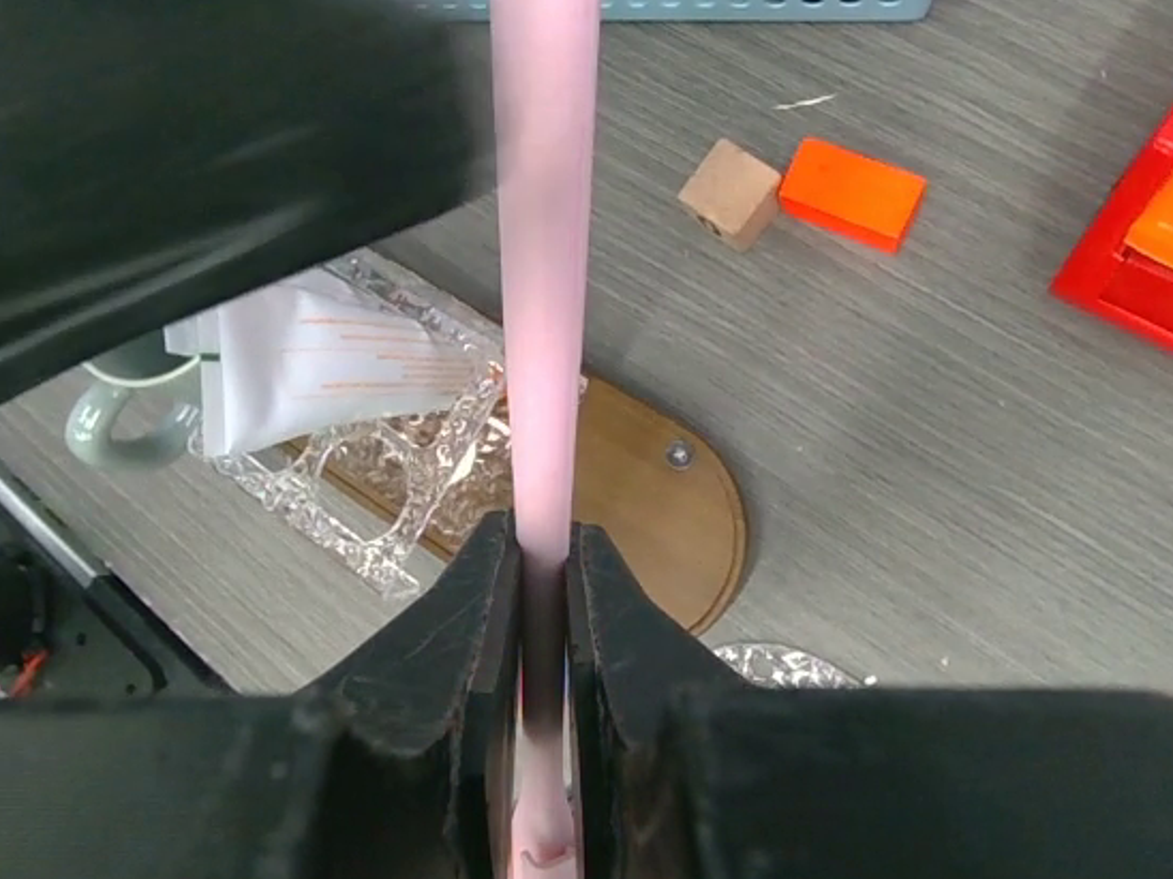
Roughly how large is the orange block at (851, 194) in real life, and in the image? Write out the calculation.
Physical size ≈ 5.1 cm
Edges: (788, 171), (913, 217)
Size in pixels = √((913 - 788)² + (217 - 171)²) = 133 px
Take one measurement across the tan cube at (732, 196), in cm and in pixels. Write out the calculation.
Physical size ≈ 3.3 cm
Edges: (708, 230), (758, 161)
Size in pixels = √((758 - 708)² + (230 - 161)²) = 85 px
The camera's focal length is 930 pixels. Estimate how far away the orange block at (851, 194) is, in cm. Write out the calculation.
Distance from the camera = focal length × physical size / size in pixels = 930 × 5.1 / 133 = 35.7 cm
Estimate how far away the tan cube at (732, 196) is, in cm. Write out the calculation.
Distance from the camera = focal length × physical size / size in pixels = 930 × 3.3 / 85 = 36.1 cm
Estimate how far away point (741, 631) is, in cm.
38.1
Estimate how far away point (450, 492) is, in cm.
32.9
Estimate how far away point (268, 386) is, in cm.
25.0
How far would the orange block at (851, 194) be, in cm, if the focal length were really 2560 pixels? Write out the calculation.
Distance from the camera = focal length × physical size / size in pixels = 2560 × 5.1 / 133 = 98.2 cm
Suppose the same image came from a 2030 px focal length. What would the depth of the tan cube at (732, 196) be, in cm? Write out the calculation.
Distance from the camera = focal length × physical size / size in pixels = 2030 × 3.3 / 85 = 78.8 cm
